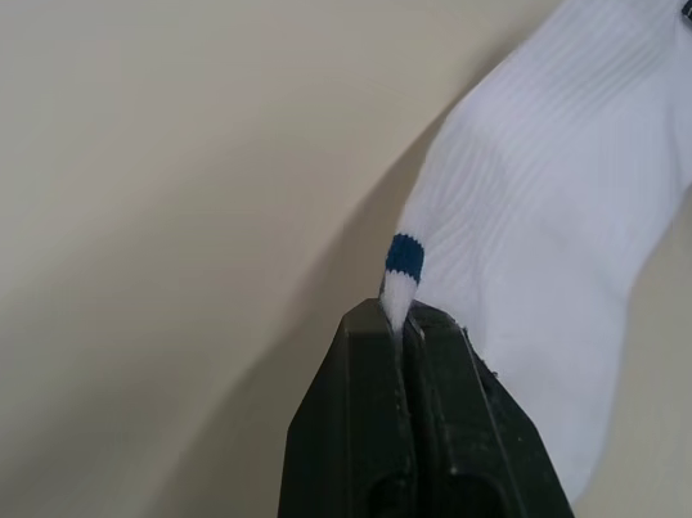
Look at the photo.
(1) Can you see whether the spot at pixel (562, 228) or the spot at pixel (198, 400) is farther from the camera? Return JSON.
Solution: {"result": "spot at pixel (562, 228)"}
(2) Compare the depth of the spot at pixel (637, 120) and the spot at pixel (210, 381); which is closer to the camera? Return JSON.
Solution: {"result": "spot at pixel (210, 381)"}
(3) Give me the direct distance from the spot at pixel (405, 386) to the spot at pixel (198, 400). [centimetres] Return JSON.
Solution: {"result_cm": 5}
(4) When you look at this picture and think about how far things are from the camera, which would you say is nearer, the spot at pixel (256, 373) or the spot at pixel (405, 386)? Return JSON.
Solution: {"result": "spot at pixel (405, 386)"}
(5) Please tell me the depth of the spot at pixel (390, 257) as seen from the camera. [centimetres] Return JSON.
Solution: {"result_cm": 9}
